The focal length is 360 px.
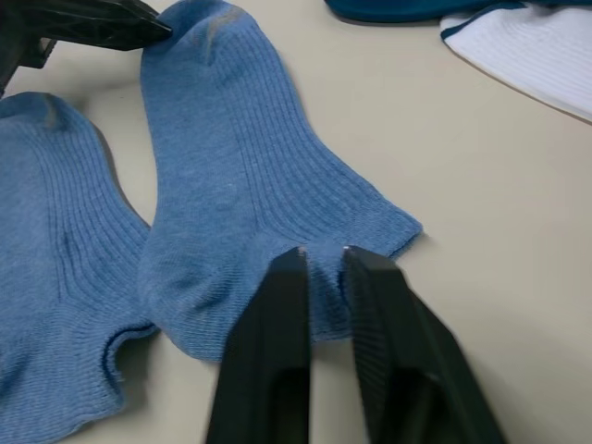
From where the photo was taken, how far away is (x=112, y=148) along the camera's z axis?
190 millimetres

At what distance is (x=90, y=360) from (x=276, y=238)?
2.83 inches

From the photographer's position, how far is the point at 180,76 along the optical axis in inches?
8.05

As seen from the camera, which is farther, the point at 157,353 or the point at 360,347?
the point at 157,353

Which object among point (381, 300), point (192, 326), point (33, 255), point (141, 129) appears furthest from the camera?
point (141, 129)

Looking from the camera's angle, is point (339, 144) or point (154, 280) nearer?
point (154, 280)

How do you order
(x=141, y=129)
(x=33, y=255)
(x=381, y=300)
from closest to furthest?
(x=381, y=300) → (x=33, y=255) → (x=141, y=129)

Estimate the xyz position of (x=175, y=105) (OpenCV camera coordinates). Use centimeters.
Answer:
(-6.5, -6.2, 19.4)

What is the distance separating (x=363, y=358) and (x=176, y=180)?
12.2 cm

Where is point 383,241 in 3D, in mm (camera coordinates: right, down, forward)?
(29, 7, 122)

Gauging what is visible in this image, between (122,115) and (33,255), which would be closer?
(33,255)

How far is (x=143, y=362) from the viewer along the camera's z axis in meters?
0.119

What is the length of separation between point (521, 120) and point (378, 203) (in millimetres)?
74

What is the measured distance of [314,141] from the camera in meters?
0.155

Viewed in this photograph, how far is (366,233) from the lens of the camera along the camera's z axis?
0.126 meters

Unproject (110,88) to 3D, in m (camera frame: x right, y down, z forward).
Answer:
(-0.118, -0.084, 0.226)

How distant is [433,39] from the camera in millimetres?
190

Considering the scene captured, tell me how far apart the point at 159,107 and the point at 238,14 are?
0.071 metres

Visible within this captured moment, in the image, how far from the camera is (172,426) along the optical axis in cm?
10.7

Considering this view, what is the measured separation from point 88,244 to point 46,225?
3.0 cm

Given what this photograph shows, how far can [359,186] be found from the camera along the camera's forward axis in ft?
0.450

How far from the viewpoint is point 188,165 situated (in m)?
0.168

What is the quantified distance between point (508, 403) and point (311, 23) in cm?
21.8
